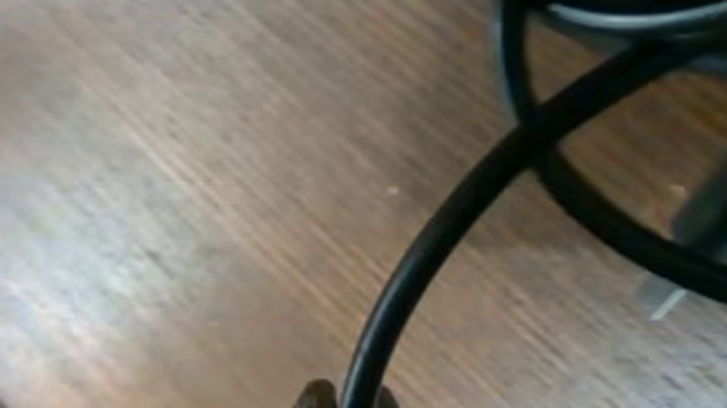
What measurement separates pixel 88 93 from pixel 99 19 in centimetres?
1.7

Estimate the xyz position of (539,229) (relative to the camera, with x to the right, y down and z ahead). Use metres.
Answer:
(0.024, 0.003, 0.102)

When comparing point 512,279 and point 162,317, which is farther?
point 162,317

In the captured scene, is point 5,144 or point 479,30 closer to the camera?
point 479,30

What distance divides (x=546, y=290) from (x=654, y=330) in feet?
0.049

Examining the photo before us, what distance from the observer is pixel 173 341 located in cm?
16.1

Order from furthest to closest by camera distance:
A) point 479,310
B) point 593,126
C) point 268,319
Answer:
point 268,319
point 479,310
point 593,126

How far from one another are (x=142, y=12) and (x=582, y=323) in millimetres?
91

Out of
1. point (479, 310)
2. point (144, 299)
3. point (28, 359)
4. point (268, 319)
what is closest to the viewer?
point (479, 310)

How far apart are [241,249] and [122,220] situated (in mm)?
34

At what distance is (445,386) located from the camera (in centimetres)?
12.3

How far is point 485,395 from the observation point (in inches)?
4.67

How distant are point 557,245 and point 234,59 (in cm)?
6.0

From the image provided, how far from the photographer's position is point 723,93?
8.3 centimetres

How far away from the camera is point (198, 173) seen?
13.7 cm

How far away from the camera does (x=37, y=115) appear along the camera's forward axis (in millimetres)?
159

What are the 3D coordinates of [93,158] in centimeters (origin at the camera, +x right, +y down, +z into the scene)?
(-5.7, -1.0, 15.3)

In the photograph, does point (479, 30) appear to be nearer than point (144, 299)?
Yes

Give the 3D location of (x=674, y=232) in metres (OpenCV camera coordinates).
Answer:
(0.037, 0.003, 0.088)

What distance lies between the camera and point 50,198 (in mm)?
168

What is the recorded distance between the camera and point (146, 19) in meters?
0.129

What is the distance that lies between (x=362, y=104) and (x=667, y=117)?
4.4 centimetres

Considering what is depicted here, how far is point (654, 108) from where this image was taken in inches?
3.44
